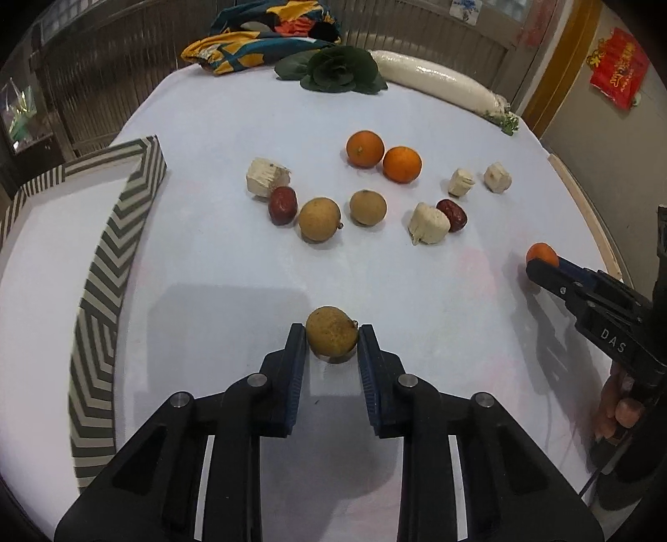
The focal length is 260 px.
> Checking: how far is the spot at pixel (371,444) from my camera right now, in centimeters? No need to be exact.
About 11 centimeters
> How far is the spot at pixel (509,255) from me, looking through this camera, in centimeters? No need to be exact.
About 19 centimeters
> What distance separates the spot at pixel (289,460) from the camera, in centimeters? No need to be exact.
About 10 centimeters
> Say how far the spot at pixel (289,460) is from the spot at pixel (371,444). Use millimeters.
About 41 millimeters
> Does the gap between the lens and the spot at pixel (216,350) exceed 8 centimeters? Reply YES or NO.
YES
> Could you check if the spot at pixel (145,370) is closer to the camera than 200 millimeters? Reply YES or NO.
YES
